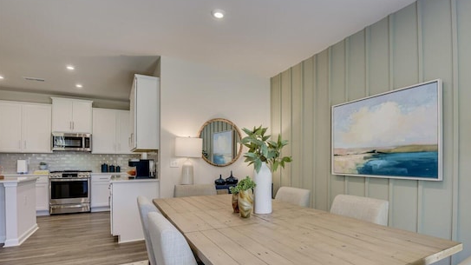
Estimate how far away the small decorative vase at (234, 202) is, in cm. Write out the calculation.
Opposite edges: (234, 193), (236, 213)
Physical span: about 14.9 cm
Apparent span = sqrt((236 - 234)^2 + (213 - 193)^2) = 20 px
Focal length: about 260 px
Distance from the camera = focal length * physical span / apparent span = 260 * 14.9 / 20 = 193.7 cm
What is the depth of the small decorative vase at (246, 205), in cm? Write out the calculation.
Opposite edges: (246, 189), (246, 218)
Physical span: about 19.4 cm
Apparent span = 218 - 189 = 29 px
Distance from the camera = focal length * physical span / apparent span = 260 * 19.4 / 29 = 173.9 cm
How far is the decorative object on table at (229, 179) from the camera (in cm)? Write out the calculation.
Opposite edges: (218, 179), (238, 179)
Physical span: about 30.1 cm
Apparent span = 238 - 218 = 20 px
Distance from the camera = focal length * physical span / apparent span = 260 * 30.1 / 20 = 391.3 cm
